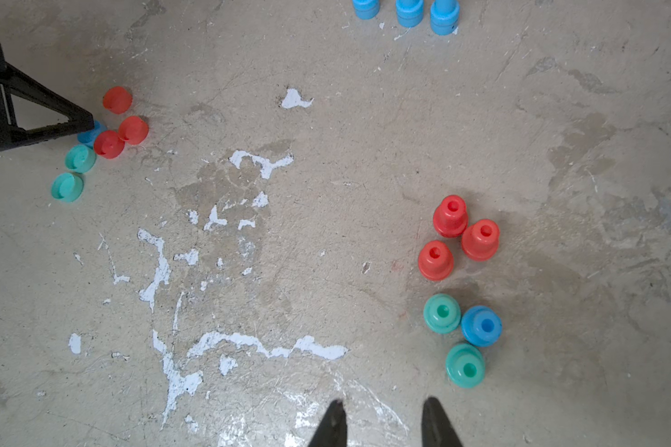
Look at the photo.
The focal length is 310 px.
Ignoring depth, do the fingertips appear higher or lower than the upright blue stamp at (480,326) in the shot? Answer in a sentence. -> The fingertips are lower in the shot.
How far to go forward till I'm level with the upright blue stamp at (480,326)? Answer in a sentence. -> Along the tool axis, the upright blue stamp at (480,326) sits beyond the tool tip by 8.6 cm.
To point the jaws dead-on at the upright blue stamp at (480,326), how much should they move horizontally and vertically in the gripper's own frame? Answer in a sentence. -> The alignment correction needed for the upright blue stamp at (480,326) in the gripper's own frame is 6.0 cm right and 4.0 cm down.
